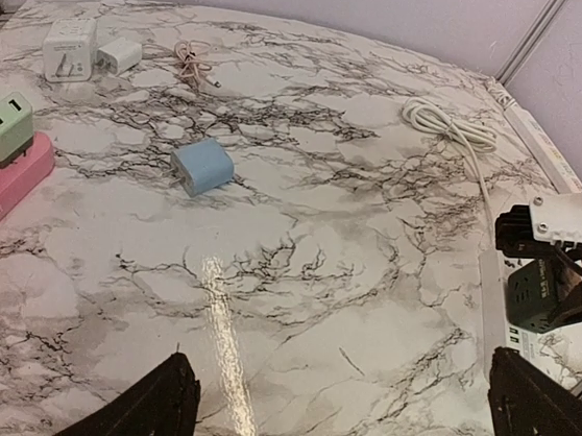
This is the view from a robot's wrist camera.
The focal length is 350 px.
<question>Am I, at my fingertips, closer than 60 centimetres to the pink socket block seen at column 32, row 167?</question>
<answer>yes</answer>
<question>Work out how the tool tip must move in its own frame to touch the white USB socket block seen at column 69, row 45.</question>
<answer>28.4 centimetres to the left, 11.4 centimetres up, 24.8 centimetres forward</answer>
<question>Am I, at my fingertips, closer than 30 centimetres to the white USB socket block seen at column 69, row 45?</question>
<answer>no</answer>
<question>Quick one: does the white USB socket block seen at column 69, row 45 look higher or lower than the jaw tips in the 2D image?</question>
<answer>higher</answer>
